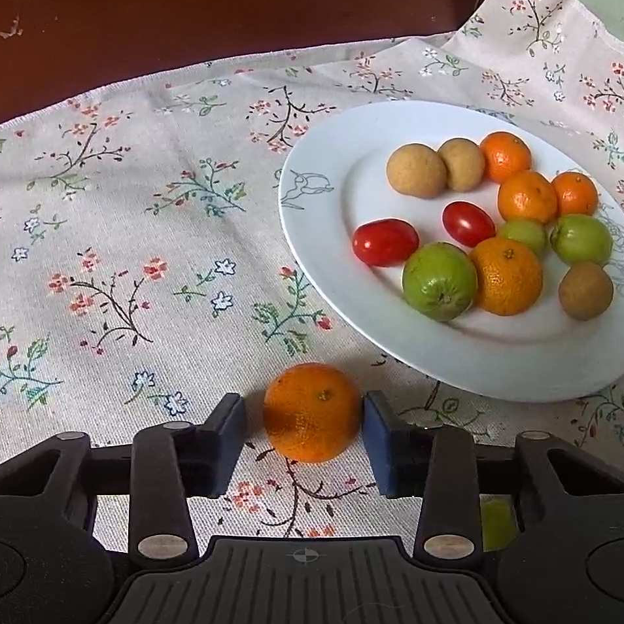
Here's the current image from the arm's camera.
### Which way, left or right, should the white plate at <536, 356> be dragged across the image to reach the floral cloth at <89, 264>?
Left.

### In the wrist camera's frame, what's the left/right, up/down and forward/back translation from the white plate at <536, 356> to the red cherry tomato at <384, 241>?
5.9 cm to the left, 4.6 cm up and 2.1 cm forward.

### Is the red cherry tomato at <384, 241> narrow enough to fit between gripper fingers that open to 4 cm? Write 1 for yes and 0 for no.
1

